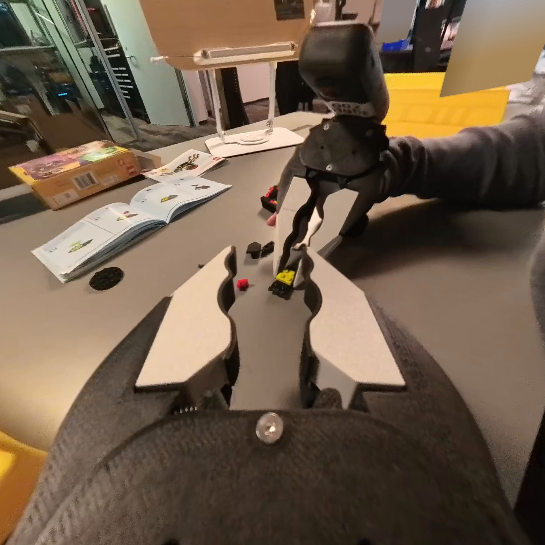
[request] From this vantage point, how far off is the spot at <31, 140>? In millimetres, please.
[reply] Close to 2003 mm.
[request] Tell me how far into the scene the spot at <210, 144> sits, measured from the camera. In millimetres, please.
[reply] About 571 mm.
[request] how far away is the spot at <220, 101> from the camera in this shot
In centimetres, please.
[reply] Depth: 255.4 cm.
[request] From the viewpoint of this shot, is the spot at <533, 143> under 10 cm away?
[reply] no
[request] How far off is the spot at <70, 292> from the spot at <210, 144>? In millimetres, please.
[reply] About 478 mm apart.
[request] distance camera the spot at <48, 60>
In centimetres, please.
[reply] Close to 376.5 cm.
